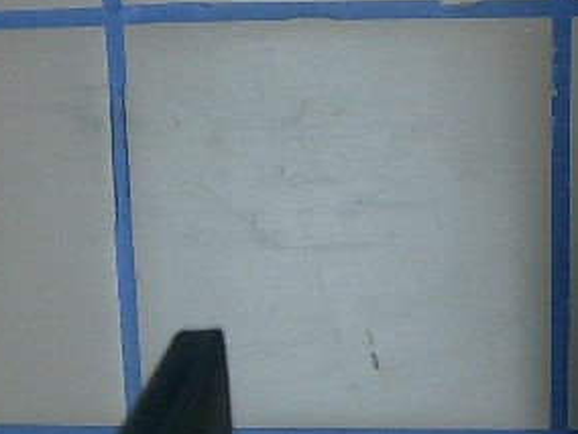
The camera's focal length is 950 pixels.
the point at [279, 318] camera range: 543 millimeters.
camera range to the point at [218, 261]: 542 millimeters.
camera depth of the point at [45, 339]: 573 millimeters.
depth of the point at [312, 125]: 513 millimeters.
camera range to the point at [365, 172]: 514 millimeters.
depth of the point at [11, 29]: 533 millimeters.
